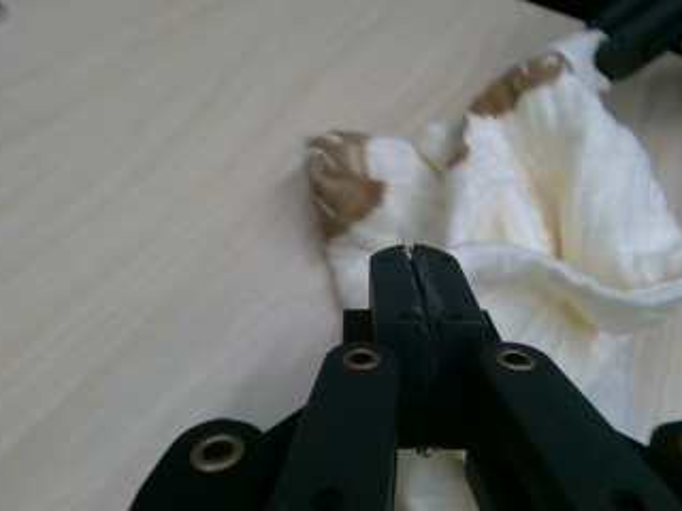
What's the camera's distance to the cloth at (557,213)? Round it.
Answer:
Roughly 0.15 m from the viewpoint.
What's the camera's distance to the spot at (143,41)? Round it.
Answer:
Roughly 0.26 m from the viewpoint.
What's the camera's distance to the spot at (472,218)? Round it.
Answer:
Roughly 0.14 m from the viewpoint.
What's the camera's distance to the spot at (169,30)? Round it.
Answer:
Roughly 0.27 m from the viewpoint.
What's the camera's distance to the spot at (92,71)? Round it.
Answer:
Roughly 0.24 m from the viewpoint.
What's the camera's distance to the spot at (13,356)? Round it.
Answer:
Roughly 0.15 m from the viewpoint.
